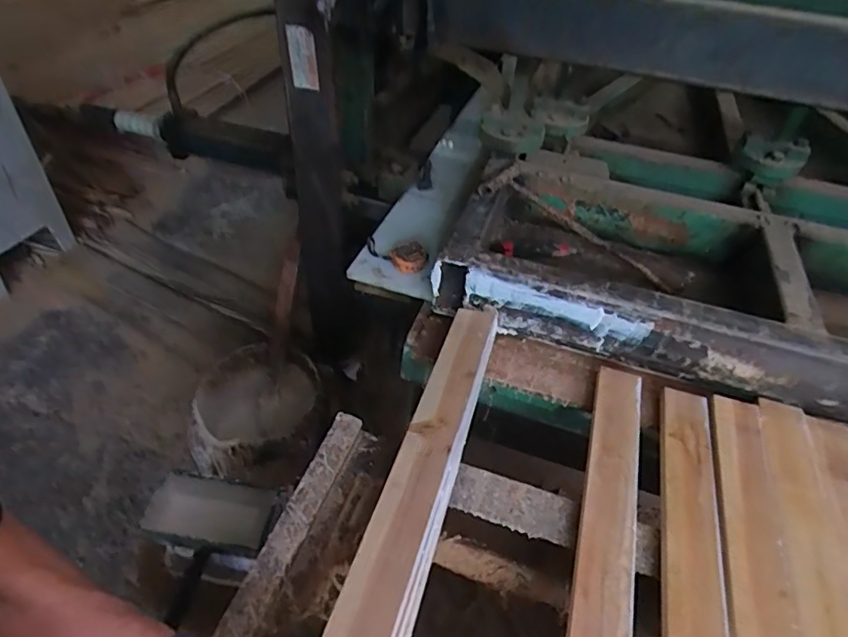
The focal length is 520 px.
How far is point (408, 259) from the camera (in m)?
0.84
